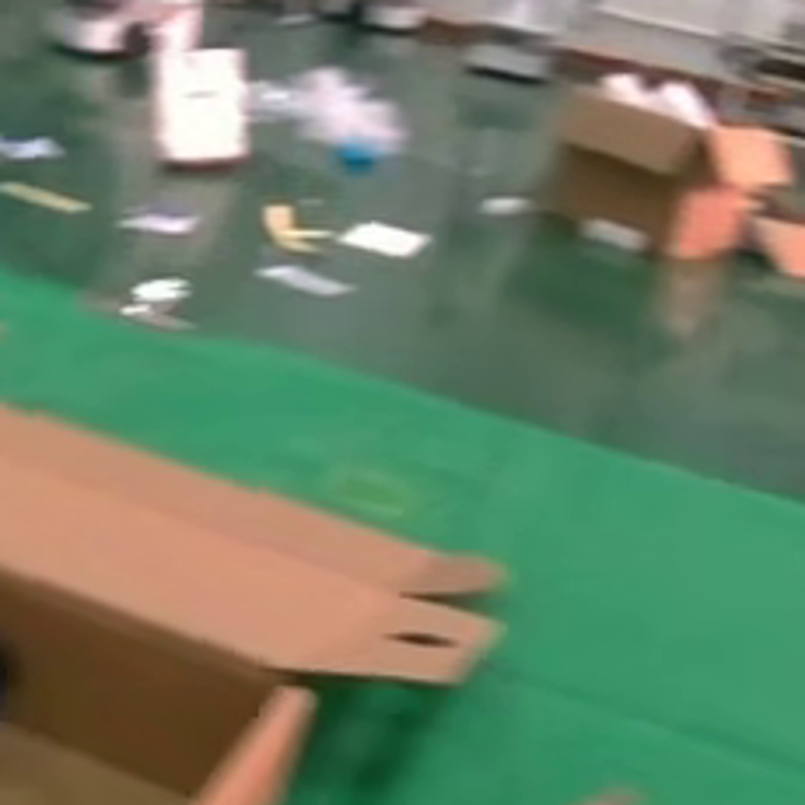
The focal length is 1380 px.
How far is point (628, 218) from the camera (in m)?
4.23
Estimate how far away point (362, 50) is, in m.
6.26
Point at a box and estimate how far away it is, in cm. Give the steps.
Position in the image: (645, 173)
Edge pixels: (557, 158), (755, 202)
Span in the image = √((755 − 557)² + (202 − 158)²) = 203 px
Real span ≈ 63.0 cm
Distance from the camera = focal length × real span ÷ span in the image = 1380 × 63.0 ÷ 203 = 428.3 cm
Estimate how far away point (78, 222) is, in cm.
367.9
